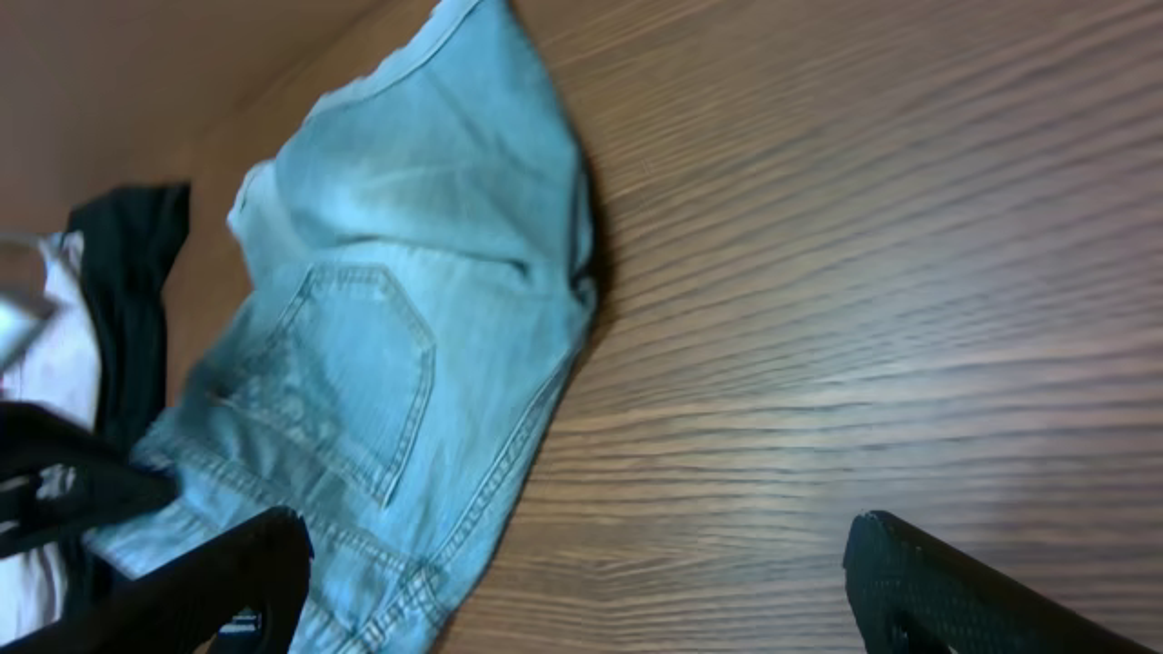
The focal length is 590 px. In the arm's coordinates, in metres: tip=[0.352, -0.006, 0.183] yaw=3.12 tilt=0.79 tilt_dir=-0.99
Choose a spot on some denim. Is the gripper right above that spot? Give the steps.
Denim: pixel (360, 415)
Going straight down, the gripper lands at: (797, 481)
Gap right in the picture ≈ -0.268 m
Gap up in the picture ≈ 0.032 m
Picture right, in the arm's axes = (cos(yaw), sin(yaw)) = (cos(3.12), sin(3.12)) = (-1.000, 0.022)
Picture up, in the arm's axes = (-sin(yaw), cos(yaw)) = (-0.022, -1.000)
Move = gap right * picture right + gap up * picture up = -0.268 * (-1.000, 0.022) + 0.032 * (-0.022, -1.000) = (0.267, -0.038) m
New position = tip + move = (0.352, -0.006) + (0.267, -0.038) = (0.619, -0.044) m
Length of the move = sqrt(0.267^2 + (-0.038)^2) = 0.270 m
Lined up (within 0.02 m)? 0.270 >= 0.02, so no
